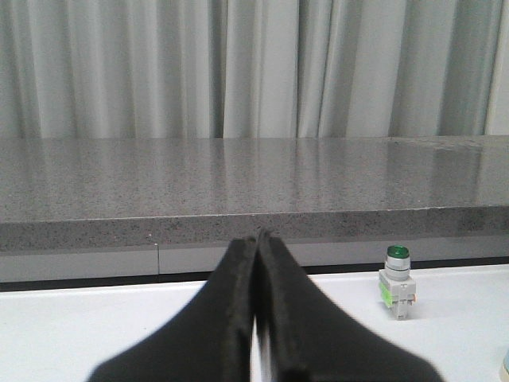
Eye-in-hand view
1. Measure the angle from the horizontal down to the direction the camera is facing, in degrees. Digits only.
17
